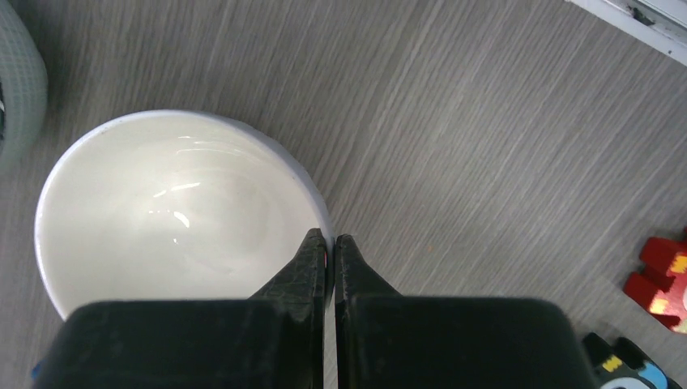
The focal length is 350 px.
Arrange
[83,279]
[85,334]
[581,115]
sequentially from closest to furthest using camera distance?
1. [85,334]
2. [83,279]
3. [581,115]

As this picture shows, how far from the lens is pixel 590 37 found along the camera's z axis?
16.1cm

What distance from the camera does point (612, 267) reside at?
0.20 metres

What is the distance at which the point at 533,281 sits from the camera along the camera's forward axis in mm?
202

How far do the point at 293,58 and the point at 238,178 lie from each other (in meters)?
0.06

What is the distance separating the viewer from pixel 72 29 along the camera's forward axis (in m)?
0.17

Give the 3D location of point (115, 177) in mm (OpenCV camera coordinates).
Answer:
(-98, -9, 152)

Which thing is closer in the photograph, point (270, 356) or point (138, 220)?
point (270, 356)

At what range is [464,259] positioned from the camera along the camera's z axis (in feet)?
0.66

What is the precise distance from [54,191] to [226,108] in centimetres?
8.2

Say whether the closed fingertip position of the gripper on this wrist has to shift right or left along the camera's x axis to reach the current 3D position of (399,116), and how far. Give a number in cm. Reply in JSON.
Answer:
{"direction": "right", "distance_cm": 3.3}

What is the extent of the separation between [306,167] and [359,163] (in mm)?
28

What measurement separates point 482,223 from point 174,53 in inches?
7.20

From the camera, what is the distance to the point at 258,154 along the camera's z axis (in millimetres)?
155

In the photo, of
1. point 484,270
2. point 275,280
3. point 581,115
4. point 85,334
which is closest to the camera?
point 85,334

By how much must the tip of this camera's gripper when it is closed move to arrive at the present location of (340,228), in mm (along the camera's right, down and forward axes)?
(4, -1, 48)

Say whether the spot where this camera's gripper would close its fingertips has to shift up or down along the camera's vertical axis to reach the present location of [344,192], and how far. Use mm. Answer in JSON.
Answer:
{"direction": "up", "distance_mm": 22}

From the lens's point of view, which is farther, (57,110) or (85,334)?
(57,110)

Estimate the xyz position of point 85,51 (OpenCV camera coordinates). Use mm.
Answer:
(-128, -74, 174)

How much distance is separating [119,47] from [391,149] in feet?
0.48

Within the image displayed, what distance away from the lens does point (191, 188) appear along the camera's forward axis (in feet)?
0.56

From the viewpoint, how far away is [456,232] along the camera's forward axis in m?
0.20

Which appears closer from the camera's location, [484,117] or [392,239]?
[484,117]

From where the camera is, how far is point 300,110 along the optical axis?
17.8cm

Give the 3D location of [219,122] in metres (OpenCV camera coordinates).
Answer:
(-0.046, -0.029, 0.134)

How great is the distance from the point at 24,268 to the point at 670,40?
14.70 inches

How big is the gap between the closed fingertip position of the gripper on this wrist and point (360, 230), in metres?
0.05
